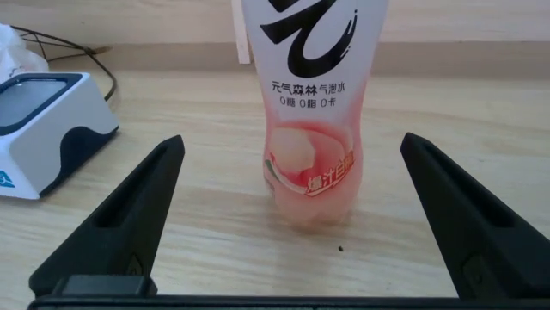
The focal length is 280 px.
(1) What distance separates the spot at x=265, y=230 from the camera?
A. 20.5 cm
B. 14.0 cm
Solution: A. 20.5 cm
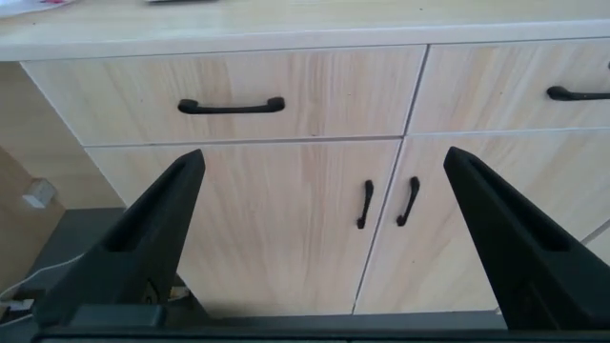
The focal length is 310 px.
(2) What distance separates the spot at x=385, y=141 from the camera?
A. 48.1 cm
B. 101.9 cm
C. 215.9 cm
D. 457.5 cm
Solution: A. 48.1 cm
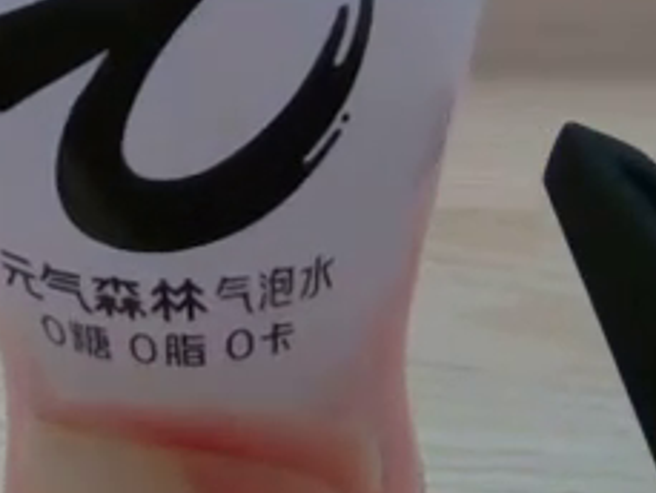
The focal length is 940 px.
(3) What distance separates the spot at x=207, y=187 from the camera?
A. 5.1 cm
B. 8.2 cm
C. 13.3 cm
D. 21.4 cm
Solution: B. 8.2 cm
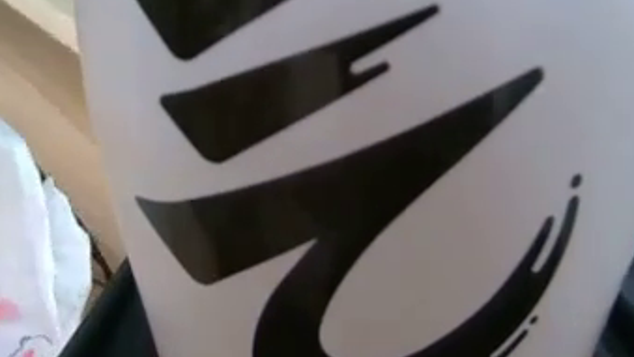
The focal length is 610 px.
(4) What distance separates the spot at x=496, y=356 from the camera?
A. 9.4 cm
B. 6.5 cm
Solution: B. 6.5 cm
